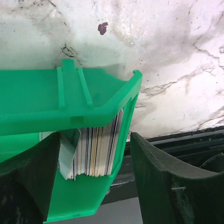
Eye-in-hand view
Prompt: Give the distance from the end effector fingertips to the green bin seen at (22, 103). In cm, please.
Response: 6.6

